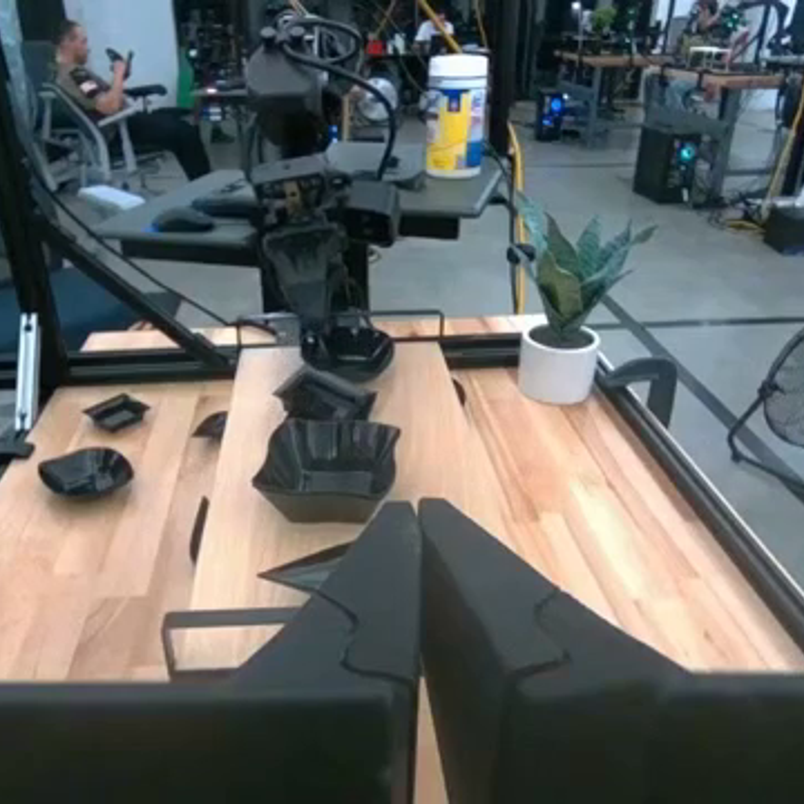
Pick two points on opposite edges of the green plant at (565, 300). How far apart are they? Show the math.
Physical span: about 14.3 cm
Endpoints: (554, 347), (581, 234)
Span in the image = sqrt((581 - 554)^2 + (347 - 234)^2) = 116 px
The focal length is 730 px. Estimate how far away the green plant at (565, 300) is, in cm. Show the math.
Depth = focal length * physical span / span in the image = 730 * 14.3 / 116 = 90.0 cm
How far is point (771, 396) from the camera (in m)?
2.125
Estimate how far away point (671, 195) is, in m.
4.906
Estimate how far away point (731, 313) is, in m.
3.293
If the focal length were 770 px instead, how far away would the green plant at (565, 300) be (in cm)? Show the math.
Depth = focal length * physical span / span in the image = 770 * 14.3 / 116 = 94.9 cm
